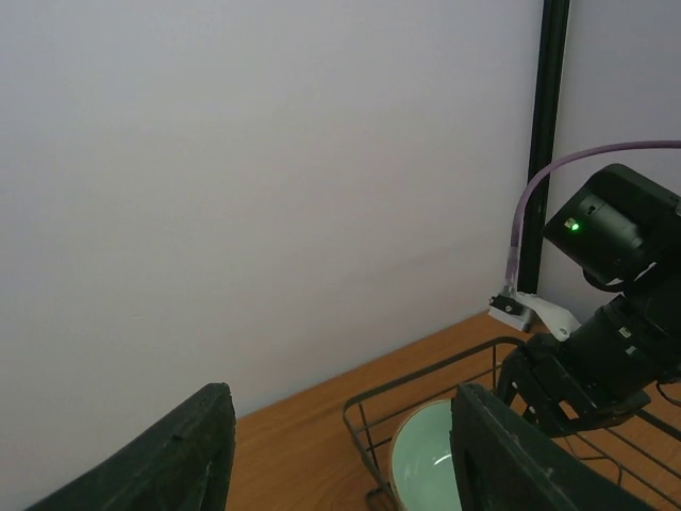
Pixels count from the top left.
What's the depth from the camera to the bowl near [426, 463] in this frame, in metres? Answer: 0.367 metres
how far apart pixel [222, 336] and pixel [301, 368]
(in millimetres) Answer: 144 millimetres
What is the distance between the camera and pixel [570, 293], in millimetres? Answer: 805 millimetres
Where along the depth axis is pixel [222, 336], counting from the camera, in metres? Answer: 0.547 metres
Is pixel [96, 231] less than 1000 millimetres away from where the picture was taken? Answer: Yep
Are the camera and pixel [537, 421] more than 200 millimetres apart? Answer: Yep
